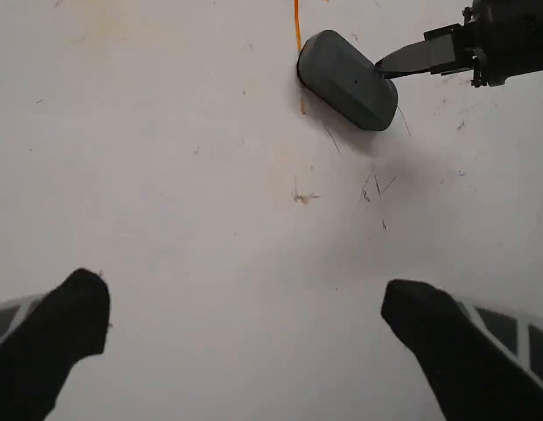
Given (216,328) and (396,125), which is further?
(396,125)

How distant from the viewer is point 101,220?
0.315 metres

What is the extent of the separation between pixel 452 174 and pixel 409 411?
0.316m

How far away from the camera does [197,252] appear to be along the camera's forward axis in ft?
1.195

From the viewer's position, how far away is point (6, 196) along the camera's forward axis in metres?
0.275

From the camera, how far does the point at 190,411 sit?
37.9 centimetres

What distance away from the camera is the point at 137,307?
33.9 cm

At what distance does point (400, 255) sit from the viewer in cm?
51.2

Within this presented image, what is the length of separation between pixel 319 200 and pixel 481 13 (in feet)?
0.728

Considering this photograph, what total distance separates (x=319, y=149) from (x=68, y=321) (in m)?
0.361

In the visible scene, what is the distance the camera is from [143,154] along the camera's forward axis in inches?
12.82

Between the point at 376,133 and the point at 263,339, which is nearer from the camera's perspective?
the point at 263,339

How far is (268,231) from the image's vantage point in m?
0.403

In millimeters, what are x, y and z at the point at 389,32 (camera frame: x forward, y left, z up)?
(460, -134, 197)

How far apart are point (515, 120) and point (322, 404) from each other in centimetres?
49.3

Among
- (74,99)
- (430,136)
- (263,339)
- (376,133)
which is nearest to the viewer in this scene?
(74,99)

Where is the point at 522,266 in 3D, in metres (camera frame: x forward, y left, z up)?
(0.687, -0.411, -0.094)

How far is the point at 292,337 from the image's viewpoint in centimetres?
43.4

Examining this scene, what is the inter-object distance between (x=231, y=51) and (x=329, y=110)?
4.79 inches

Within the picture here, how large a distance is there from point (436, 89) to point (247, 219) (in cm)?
30.4

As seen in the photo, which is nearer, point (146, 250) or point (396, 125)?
point (146, 250)

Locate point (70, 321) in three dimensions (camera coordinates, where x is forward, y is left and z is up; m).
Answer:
(0.086, 0.041, -0.023)

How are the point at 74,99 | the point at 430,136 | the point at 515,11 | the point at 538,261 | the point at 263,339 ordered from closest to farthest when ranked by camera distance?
the point at 74,99
the point at 515,11
the point at 263,339
the point at 430,136
the point at 538,261
